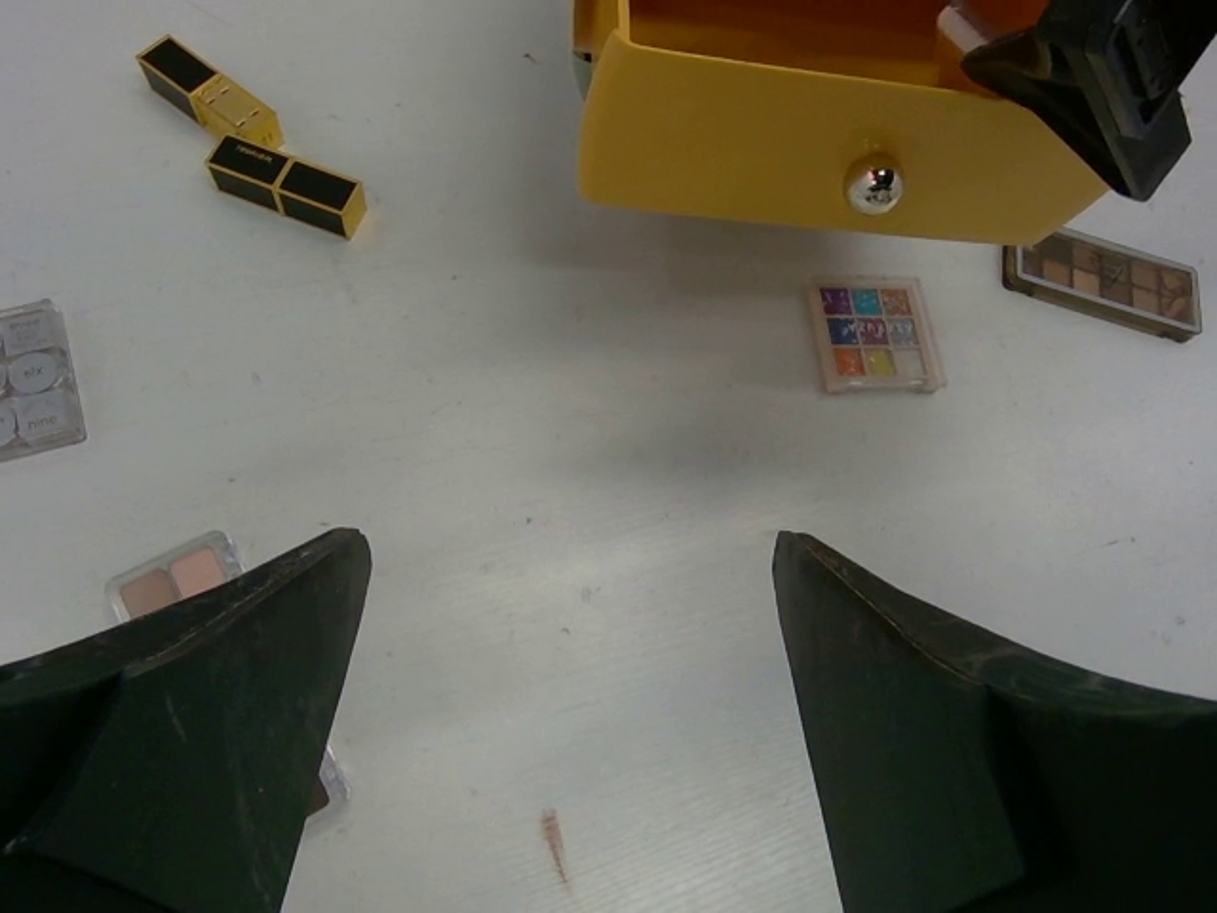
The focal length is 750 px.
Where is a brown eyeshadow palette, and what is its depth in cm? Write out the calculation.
Position in the image: (1075, 271)
Opposite edges: (1005, 249), (1199, 309)
Span in pixels = √((1199 - 1005)² + (309 - 249)²) = 203 px
Real span ≈ 13.3 cm
Distance from the camera = focal length × real span / span in pixels = 750 × 13.3 / 203 = 49.1 cm
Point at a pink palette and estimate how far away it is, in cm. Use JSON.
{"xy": [868, 322], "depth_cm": 43.0}
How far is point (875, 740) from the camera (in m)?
0.095
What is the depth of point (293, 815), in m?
0.116
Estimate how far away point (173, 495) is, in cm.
33.7
